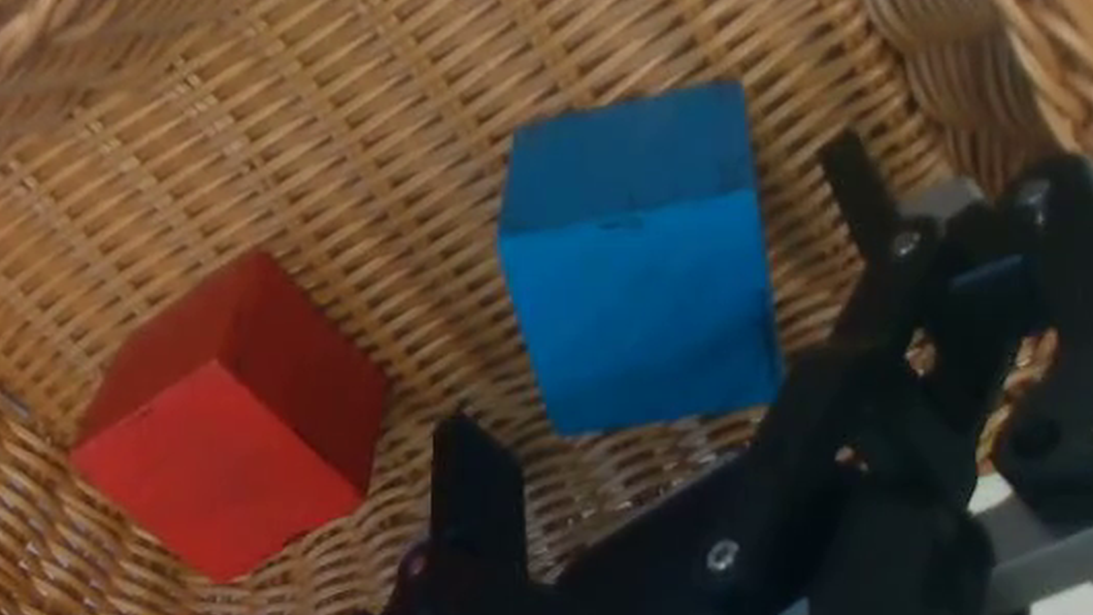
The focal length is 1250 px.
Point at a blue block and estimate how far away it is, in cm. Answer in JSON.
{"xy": [630, 219], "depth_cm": 23.5}
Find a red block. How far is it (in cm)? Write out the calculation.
Pixel: (229, 430)
Edge pixels: (139, 522), (335, 333)
Size in the image = √((335 − 139)² + (522 − 333)²) = 272 px
Real size ≈ 6.5 cm
Depth = focal length × real size ÷ size in the image = 1250 × 6.5 ÷ 272 = 29.9 cm
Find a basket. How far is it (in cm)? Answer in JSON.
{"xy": [102, 126], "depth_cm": 29.2}
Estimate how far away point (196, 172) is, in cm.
29.5
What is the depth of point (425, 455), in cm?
34.4
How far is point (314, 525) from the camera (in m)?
0.29
